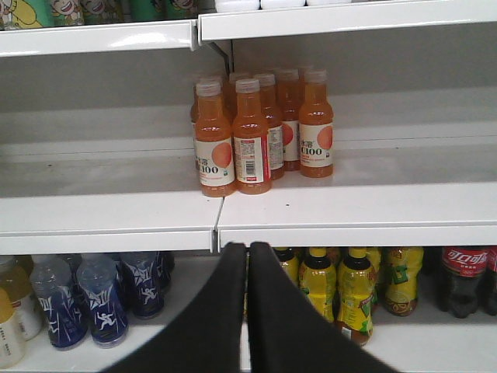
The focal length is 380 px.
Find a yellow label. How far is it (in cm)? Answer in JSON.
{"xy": [356, 284], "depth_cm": 66.9}
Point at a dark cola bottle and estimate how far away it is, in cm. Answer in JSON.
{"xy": [463, 262], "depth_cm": 71.6}
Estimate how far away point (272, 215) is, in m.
0.60
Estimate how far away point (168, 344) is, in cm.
6.5
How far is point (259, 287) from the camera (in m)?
0.09
